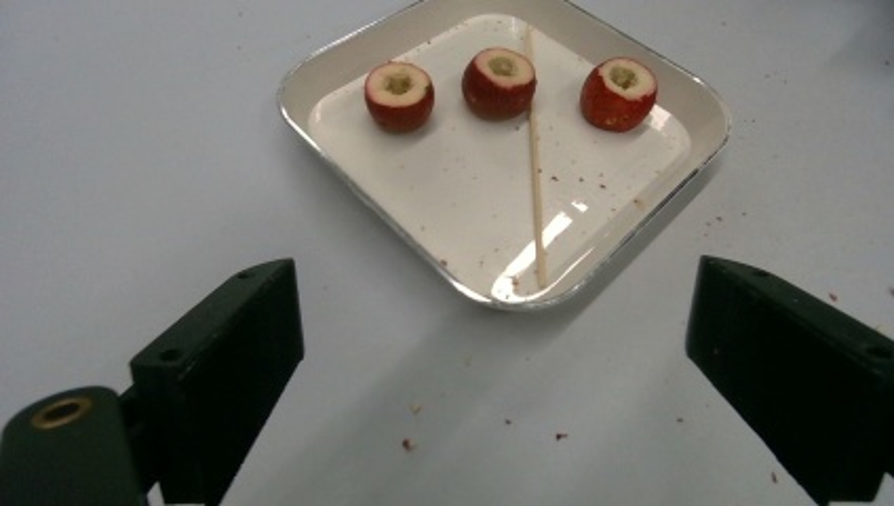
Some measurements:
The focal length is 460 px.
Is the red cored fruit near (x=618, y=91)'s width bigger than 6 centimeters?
No.
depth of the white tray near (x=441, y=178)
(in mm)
185 millimeters.
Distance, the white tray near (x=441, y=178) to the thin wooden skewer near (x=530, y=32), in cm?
11.0 centimeters.
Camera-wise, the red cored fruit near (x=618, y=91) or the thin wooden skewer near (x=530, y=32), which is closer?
The red cored fruit.
